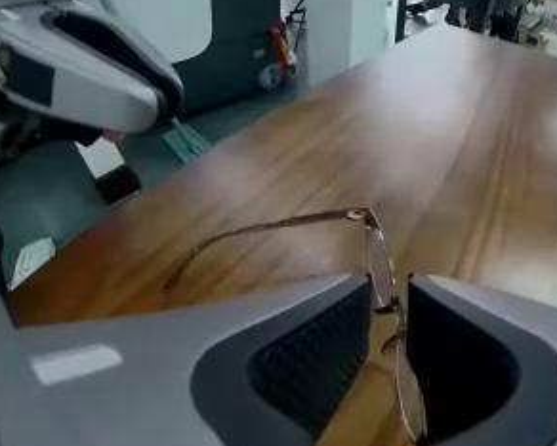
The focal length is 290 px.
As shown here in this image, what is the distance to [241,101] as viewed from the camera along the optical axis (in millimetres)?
1248

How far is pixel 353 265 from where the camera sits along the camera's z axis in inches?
8.48

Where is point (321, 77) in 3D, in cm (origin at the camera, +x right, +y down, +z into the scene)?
(14.5, -57.4, 105.3)

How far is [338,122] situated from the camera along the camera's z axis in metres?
0.32

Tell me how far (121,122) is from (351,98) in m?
0.31

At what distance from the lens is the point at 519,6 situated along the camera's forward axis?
44.33 inches

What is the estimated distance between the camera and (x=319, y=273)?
0.22 meters

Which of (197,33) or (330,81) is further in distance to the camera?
(197,33)

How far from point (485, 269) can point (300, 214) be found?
0.511 feet

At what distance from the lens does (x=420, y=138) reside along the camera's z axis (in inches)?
11.20

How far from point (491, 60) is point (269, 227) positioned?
0.54m

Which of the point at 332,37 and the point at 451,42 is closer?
the point at 451,42

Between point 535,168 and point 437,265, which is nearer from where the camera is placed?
point 437,265

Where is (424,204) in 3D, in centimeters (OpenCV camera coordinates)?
(12.5, -1.1, 23.2)

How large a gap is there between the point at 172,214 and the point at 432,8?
2916mm

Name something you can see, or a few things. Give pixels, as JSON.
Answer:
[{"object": "glasses", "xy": [378, 262]}]

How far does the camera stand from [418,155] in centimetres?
26.9

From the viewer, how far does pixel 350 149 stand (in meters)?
0.29
